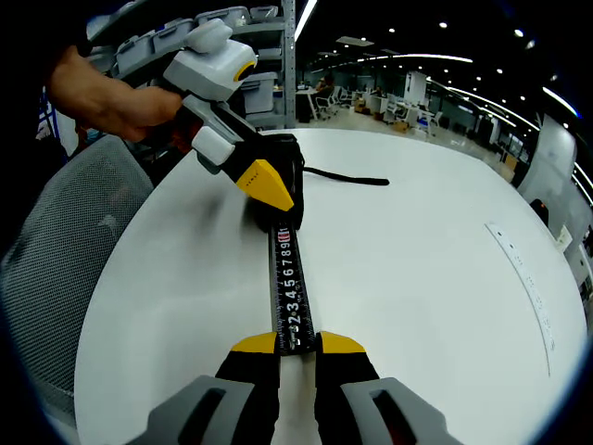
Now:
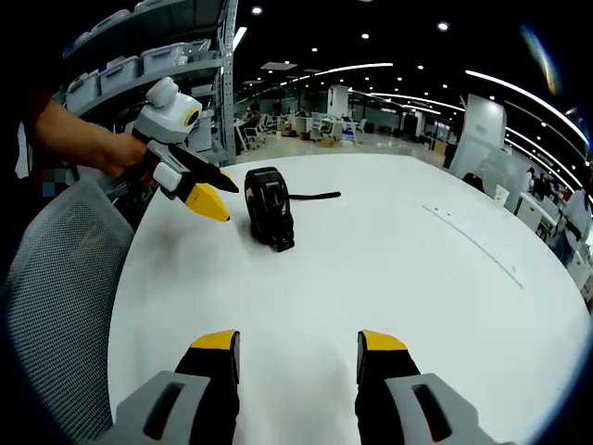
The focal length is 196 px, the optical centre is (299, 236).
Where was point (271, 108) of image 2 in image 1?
[346, 82]
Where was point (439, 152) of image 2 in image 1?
[509, 166]
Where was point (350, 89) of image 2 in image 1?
[429, 78]
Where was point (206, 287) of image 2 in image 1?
[180, 266]
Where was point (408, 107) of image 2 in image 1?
[485, 110]
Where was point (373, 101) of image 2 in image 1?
[451, 96]
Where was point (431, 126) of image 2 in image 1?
[505, 137]
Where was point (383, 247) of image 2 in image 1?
[414, 274]
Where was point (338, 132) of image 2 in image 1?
[413, 119]
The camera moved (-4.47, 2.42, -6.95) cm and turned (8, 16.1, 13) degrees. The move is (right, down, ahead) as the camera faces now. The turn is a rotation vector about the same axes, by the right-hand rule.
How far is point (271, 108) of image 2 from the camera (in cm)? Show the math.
Same point in image 1: (346, 82)
Lens distortion: too large to triangulate
Depth by eye: about 490.7 cm
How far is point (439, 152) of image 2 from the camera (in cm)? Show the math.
Same point in image 1: (509, 166)
Lens distortion: too large to triangulate
Depth by eye: about 405.8 cm
